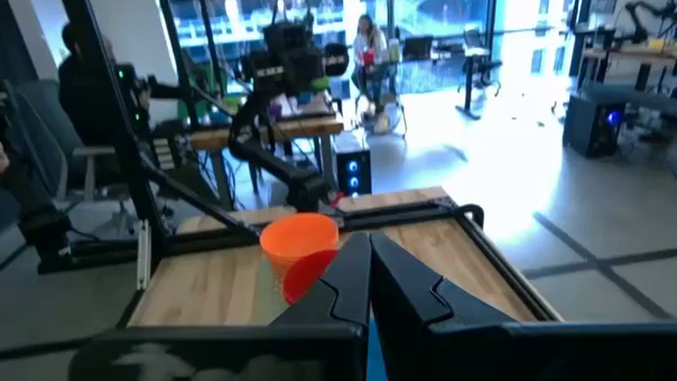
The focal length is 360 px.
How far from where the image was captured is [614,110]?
315.7cm

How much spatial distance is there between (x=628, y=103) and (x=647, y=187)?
0.87 meters

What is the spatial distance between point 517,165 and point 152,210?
3.30 metres

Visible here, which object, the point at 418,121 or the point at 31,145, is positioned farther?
the point at 418,121

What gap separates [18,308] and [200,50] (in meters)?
3.32

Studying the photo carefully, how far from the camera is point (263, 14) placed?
450.2cm

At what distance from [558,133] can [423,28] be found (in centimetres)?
215.9

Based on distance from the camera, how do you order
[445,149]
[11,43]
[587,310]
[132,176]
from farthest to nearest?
[445,149]
[11,43]
[587,310]
[132,176]

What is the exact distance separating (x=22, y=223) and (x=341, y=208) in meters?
0.73

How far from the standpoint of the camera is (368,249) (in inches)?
3.61

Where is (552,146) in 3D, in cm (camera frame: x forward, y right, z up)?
(372.8, 220.0, 45.6)

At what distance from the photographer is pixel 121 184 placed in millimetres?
2175

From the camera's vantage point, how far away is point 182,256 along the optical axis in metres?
0.88

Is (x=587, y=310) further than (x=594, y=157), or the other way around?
(x=594, y=157)

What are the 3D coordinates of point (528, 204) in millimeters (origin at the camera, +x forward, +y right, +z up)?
(2703, 1416, -104)

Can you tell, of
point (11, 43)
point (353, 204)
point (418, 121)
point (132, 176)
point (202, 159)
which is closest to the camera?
point (132, 176)

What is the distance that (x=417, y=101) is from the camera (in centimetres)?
509.8

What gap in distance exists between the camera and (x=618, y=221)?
2383 millimetres

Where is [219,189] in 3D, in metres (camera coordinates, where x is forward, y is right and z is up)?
(1.931, -0.629, 0.003)

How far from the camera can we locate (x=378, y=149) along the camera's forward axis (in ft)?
13.30

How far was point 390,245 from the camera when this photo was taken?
0.311 ft

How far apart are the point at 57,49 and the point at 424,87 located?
13.232 ft

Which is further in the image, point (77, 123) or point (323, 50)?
point (77, 123)
